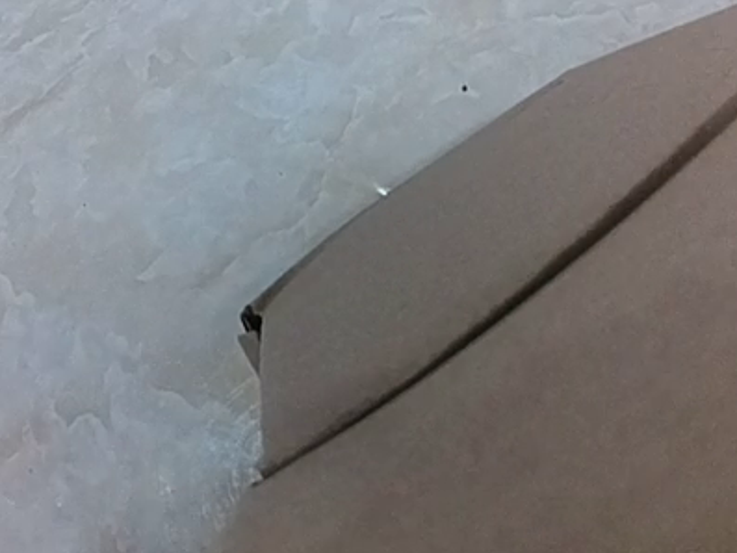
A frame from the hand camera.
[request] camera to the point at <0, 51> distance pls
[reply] About 27.8 centimeters from the camera.
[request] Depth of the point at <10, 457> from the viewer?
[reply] 19.8 centimeters from the camera.
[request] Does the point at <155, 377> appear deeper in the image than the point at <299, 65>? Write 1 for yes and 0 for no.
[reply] 0
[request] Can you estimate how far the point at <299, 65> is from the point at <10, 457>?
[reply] About 18.0 centimeters, straight-line.
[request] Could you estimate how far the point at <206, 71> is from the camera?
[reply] Its depth is about 25.1 centimeters.
